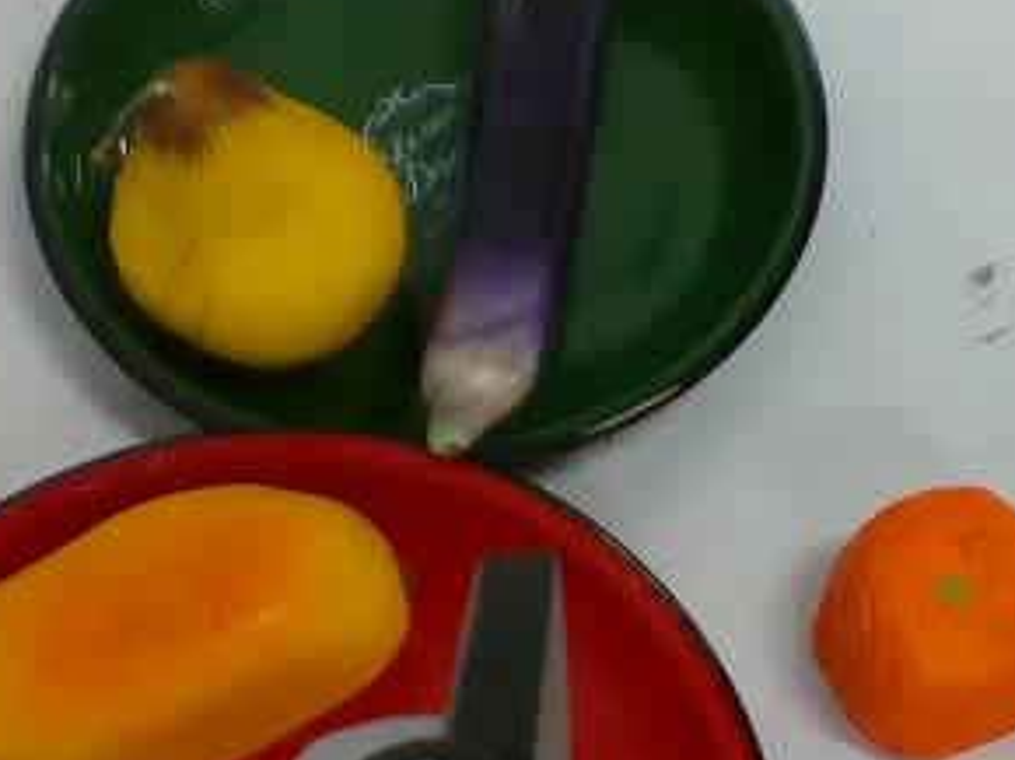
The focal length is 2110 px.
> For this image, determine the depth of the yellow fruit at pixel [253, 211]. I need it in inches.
~21.0 inches
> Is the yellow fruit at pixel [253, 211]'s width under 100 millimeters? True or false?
true
